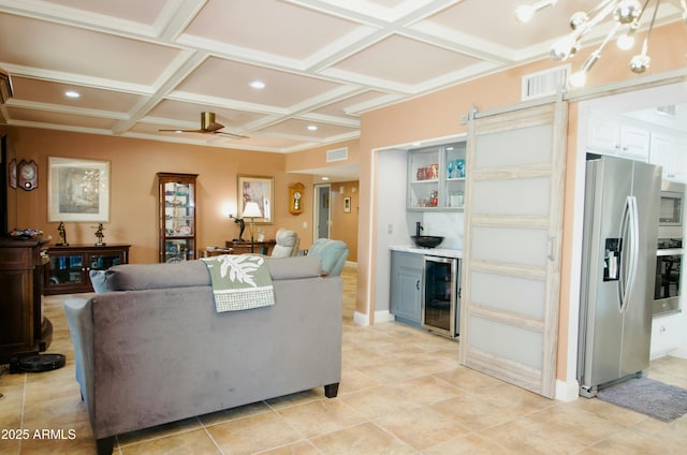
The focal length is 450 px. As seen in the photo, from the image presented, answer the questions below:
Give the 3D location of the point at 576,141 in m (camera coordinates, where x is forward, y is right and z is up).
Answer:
(3.19, 1.67, 0.62)

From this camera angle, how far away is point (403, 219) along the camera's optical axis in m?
5.57

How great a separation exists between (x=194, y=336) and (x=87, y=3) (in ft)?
7.22

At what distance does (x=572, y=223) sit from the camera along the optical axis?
321 centimetres

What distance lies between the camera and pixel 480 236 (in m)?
3.80

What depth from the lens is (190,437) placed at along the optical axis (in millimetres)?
2586

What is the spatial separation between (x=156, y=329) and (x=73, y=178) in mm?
5566

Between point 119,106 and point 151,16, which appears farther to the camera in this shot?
point 119,106

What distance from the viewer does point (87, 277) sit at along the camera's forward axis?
22.0 feet

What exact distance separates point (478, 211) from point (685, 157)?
2.23 meters

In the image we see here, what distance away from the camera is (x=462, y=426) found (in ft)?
9.21

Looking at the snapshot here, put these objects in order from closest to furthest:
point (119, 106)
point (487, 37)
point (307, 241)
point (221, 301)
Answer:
point (221, 301)
point (487, 37)
point (119, 106)
point (307, 241)

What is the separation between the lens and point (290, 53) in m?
3.63

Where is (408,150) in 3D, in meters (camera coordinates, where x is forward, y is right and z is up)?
(5.48, 0.80, 0.94)

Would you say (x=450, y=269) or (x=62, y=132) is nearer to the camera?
(x=450, y=269)

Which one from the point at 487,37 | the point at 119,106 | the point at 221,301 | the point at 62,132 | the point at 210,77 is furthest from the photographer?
the point at 62,132

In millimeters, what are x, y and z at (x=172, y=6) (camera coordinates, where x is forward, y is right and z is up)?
(2770, -1064, 1370)

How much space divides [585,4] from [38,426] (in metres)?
4.15

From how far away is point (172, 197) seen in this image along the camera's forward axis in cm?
748

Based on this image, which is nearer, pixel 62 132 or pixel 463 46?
pixel 463 46

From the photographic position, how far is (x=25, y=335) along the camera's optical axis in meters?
3.81

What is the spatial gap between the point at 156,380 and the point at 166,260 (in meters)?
5.31

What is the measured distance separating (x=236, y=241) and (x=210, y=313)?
18.0 feet
